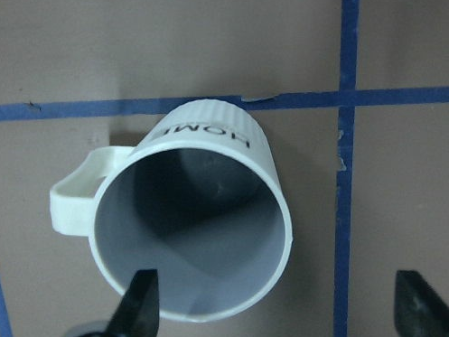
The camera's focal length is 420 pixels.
Euclidean distance to the cup from fingertips: 117 mm
